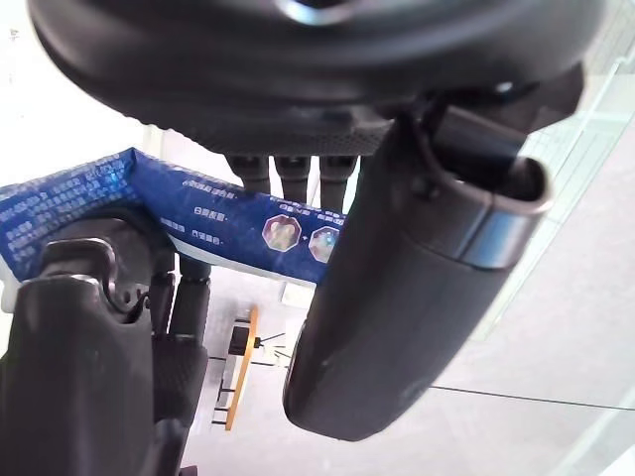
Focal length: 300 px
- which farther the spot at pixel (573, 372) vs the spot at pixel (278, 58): The spot at pixel (573, 372).
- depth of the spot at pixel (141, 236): 4.2 inches.
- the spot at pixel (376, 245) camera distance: 2.2 inches.
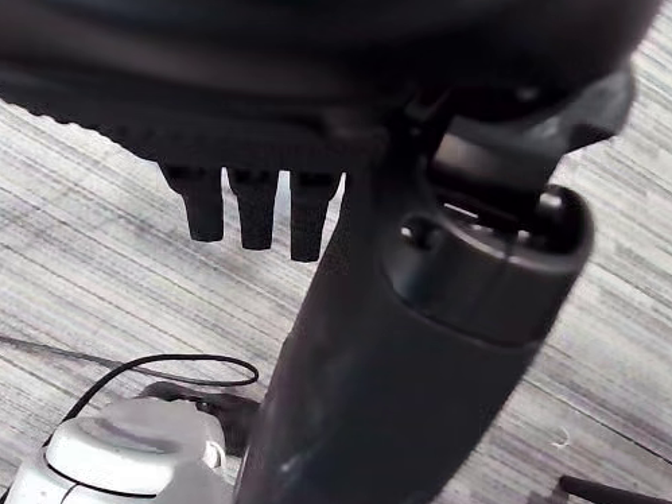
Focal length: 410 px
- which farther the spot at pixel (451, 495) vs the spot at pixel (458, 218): The spot at pixel (451, 495).
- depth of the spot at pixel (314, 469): 3.5 inches.
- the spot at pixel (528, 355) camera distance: 2.9 inches.
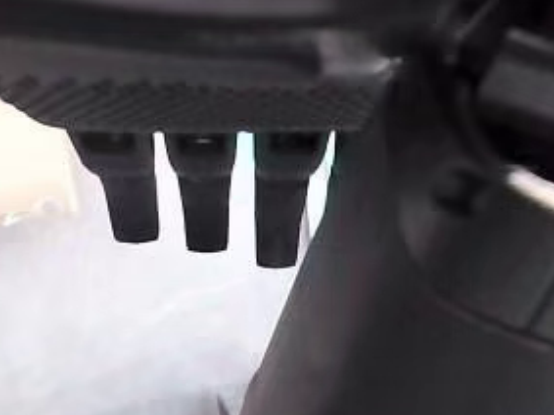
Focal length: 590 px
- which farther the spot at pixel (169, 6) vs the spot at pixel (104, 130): The spot at pixel (104, 130).
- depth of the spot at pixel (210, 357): 18.5 inches.
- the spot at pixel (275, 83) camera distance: 2.4 inches.
